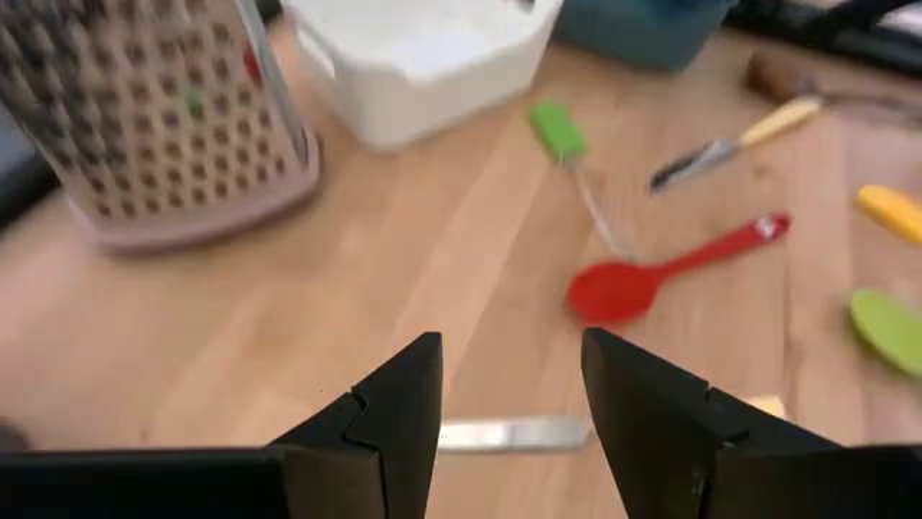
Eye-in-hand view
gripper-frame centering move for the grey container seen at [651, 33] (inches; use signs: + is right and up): 6.3, 4.3
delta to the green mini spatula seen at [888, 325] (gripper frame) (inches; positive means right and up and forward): 10.5, -3.4, 6.9
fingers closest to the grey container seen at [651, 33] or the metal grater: metal grater
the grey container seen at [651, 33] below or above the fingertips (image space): above
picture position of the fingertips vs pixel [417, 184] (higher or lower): lower
